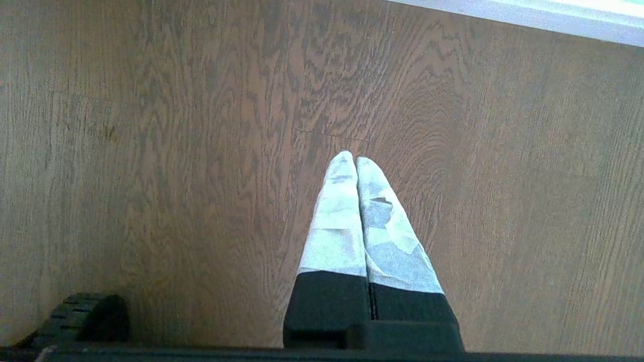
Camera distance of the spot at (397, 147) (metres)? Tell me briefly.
The distance from the camera to the spot at (397, 147) is 0.541 m.
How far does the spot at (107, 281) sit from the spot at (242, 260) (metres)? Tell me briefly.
The real-world distance between the spot at (242, 260) and the spot at (107, 281) is approximately 0.237 m.
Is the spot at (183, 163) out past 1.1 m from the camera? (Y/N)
N.
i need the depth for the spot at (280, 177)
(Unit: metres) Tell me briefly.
From the lens, the spot at (280, 177) is about 0.542 m away.
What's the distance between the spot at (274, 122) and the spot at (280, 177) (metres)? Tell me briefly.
The estimated distance from the spot at (280, 177) to the spot at (274, 122) is 0.091 m.
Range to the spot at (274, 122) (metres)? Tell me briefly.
From where the picture was taken, the spot at (274, 122) is about 0.526 m away.
